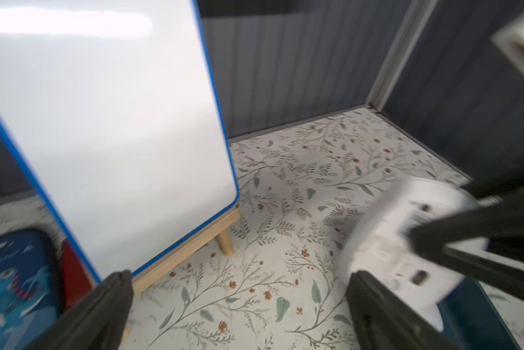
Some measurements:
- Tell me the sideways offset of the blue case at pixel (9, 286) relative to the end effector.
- Left 30.8 cm
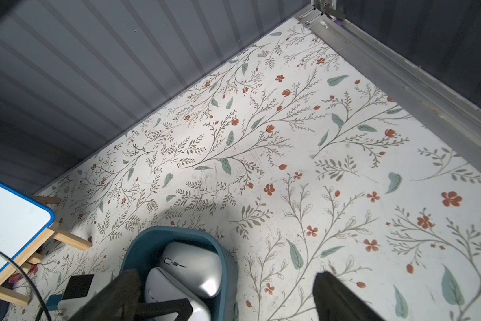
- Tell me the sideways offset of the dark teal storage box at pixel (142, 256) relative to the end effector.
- Left 13.2 cm
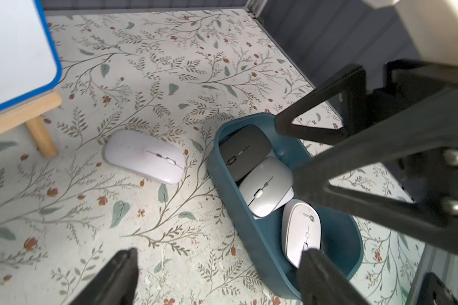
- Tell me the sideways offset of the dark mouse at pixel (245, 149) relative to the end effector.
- Right 4.7 cm
